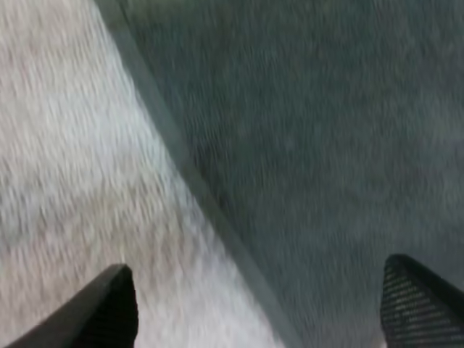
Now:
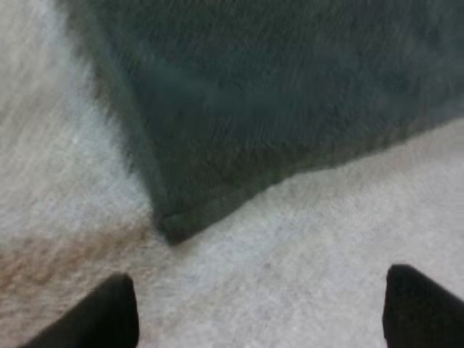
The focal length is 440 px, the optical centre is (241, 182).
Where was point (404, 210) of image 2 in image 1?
out of view
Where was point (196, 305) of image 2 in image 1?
out of view
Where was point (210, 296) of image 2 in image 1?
out of view
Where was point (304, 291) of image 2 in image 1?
out of view
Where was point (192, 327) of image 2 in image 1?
out of view
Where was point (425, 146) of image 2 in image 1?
out of view
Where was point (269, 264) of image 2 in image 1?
out of view
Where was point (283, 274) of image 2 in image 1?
out of view
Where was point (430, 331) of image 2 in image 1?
on the gripper
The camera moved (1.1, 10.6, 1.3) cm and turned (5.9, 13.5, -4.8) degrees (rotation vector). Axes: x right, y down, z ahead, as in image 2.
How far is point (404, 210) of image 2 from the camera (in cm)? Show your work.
Same point in image 1: out of view, so can't triangulate
Estimated depth ≈ 27.5 cm
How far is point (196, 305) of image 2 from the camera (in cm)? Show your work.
Same point in image 1: out of view, so can't triangulate
Estimated depth ≈ 20.6 cm
